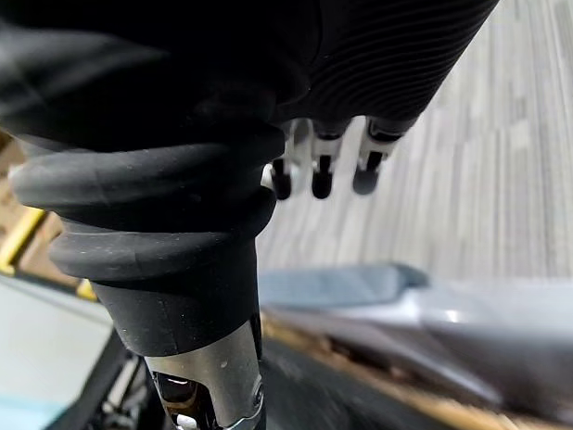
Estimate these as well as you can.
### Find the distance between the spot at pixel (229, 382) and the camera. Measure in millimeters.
93 mm

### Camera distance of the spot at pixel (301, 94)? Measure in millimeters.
75 mm

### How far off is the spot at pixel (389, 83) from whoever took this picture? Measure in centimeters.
8 cm

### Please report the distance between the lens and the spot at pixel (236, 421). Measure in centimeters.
10 cm

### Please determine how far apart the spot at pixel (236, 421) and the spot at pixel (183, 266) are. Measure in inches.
3 in

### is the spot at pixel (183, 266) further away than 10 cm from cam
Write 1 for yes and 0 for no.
0

